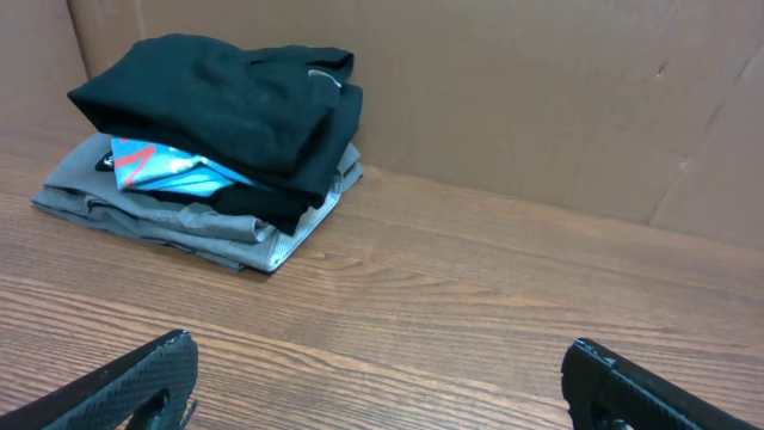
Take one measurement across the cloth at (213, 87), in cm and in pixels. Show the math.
Actual size ≈ 22.0 cm
Opposite edges: (125, 56), (350, 137)
Size in the image = sqrt((350 - 125)^2 + (137 - 56)^2) = 239 px
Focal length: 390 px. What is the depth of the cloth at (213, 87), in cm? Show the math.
Distance from the camera = focal length * actual size / size in the image = 390 * 22.0 / 239 = 35.9 cm
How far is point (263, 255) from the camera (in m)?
0.354
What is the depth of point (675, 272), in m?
0.497
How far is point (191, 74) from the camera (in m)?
0.360
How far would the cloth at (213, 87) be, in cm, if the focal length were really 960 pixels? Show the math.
Distance from the camera = focal length * actual size / size in the image = 960 * 22.0 / 239 = 88.4 cm
